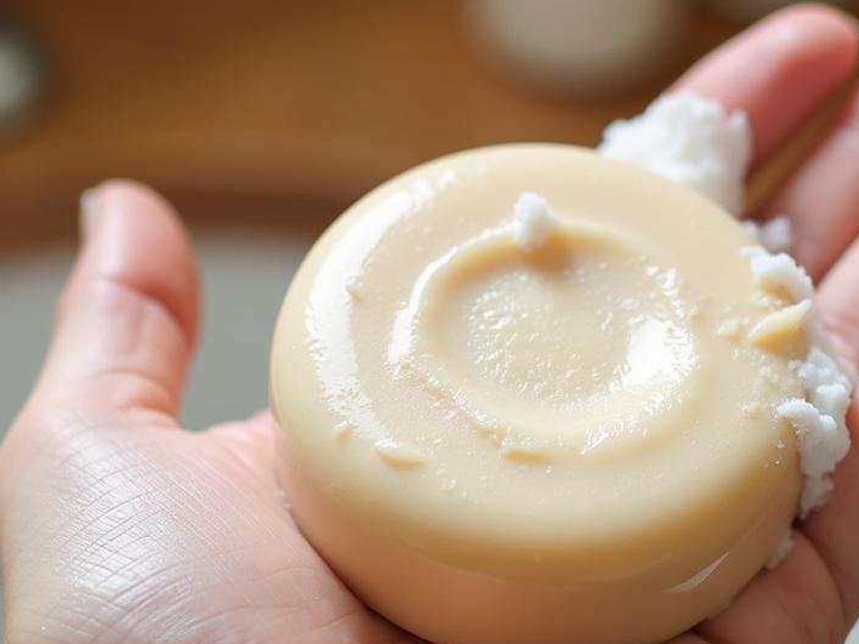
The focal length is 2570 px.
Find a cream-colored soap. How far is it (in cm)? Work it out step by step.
Pixel: (535, 404)
Endpoints: (294, 285), (785, 524)
Apparent size = √((785 − 294)² + (524 − 285)²) = 546 px
Real size ≈ 8.8 cm
Depth = focal length × real size ÷ apparent size = 2570 × 8.8 ÷ 546 = 41.4 cm
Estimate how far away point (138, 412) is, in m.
0.442
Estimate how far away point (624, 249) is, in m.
0.429
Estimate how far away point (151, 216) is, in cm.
46.8
